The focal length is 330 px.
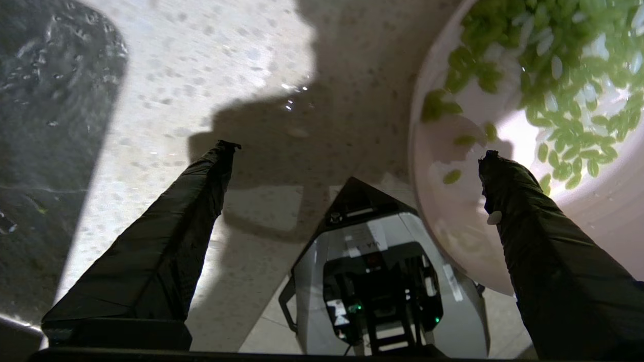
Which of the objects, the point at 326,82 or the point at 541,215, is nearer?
the point at 541,215

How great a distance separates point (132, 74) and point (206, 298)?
0.363 ft

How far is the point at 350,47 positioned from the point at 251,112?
46mm

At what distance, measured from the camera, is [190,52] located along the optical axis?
0.406ft

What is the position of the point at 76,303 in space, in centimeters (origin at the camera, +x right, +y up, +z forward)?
(-4.6, -2.3, 6.2)

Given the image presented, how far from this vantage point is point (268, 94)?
131 mm

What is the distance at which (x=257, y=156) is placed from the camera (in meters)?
0.141

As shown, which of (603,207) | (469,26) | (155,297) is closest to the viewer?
(155,297)

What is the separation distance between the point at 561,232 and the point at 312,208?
9.5 centimetres

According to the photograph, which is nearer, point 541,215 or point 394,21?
point 541,215

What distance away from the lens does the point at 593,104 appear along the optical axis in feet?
0.438

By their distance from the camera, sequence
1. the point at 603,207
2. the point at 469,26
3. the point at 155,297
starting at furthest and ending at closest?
1. the point at 603,207
2. the point at 469,26
3. the point at 155,297

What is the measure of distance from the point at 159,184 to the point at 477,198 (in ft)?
0.448

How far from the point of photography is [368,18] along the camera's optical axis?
121 mm

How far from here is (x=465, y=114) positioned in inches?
5.22

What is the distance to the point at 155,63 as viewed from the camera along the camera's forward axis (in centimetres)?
12.5

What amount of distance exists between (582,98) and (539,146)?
0.023 meters

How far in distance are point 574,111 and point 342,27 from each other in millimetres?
99

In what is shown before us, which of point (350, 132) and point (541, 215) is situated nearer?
point (541, 215)

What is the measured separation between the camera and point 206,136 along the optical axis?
0.136 meters

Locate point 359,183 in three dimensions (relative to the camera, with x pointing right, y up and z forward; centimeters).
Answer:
(1.6, -0.1, 14.7)

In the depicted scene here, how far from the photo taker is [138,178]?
142mm

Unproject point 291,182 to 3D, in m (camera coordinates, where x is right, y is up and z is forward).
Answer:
(-0.014, -0.001, 0.146)
